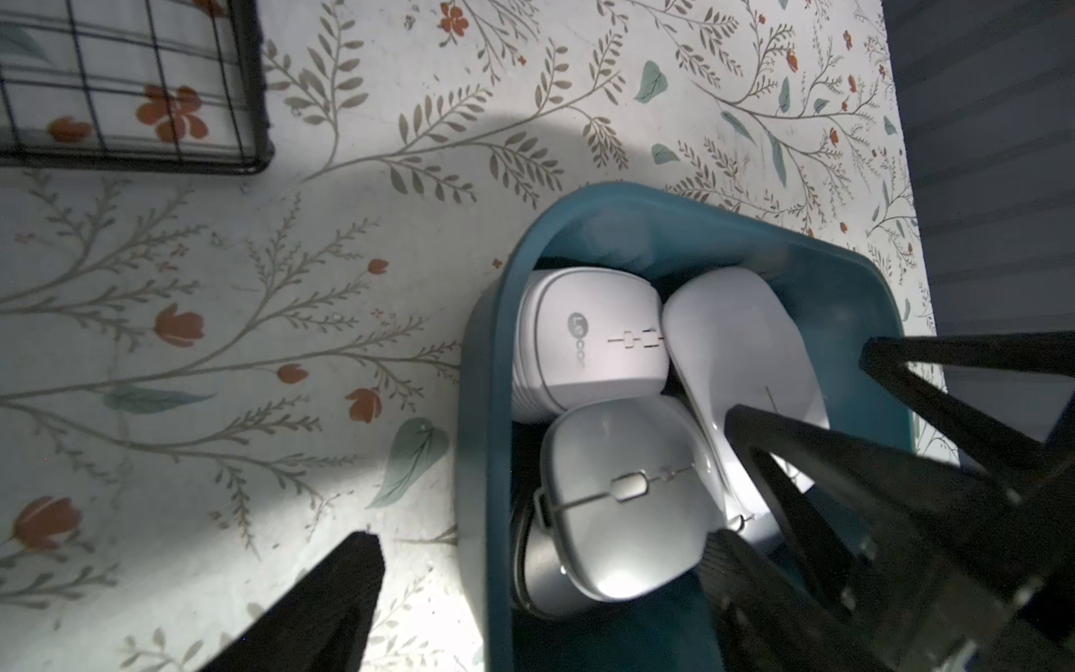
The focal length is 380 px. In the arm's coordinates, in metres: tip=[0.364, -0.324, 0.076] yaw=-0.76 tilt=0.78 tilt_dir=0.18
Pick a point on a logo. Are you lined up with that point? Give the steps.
Logo: at (578, 324)
Where the gripper would land, going straight down: (462, 495)
Error right in the picture ≈ 0.032 m
Error up in the picture ≈ 0.059 m
Picture right, in the arm's axes = (cos(yaw), sin(yaw)) = (cos(-0.76), sin(-0.76)) = (0.725, -0.689)
Picture up, in the arm's axes = (-sin(yaw), cos(yaw)) = (0.689, 0.725)
Move = error right * picture right + error up * picture up = 0.032 * (0.725, -0.689) + 0.059 * (0.689, 0.725) = (0.064, 0.021) m
Goal = tip + move = (0.364, -0.324) + (0.064, 0.021) = (0.428, -0.303) m
Distance to move = sqrt(0.064^2 + 0.021^2) = 0.067 m
Lined up (within 0.02 m)? 0.067 >= 0.02, so no
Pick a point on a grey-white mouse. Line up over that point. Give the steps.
Grey-white mouse: at (629, 494)
Where the gripper would land, going straight down: (462, 495)
Error right in the picture ≈ 0.039 m
Error up in the picture ≈ 0.005 m
Picture right, in the arm's axes = (cos(yaw), sin(yaw)) = (cos(-0.76), sin(-0.76)) = (0.725, -0.689)
Picture up, in the arm's axes = (-sin(yaw), cos(yaw)) = (0.689, 0.725)
Move = error right * picture right + error up * picture up = 0.039 * (0.725, -0.689) + 0.005 * (0.689, 0.725) = (0.032, -0.023) m
Goal = tip + move = (0.364, -0.324) + (0.032, -0.023) = (0.396, -0.347) m
Distance to move = sqrt(0.032^2 + (-0.023)^2) = 0.039 m
Lined up already (within 0.02 m)? 0.039 >= 0.02, so no
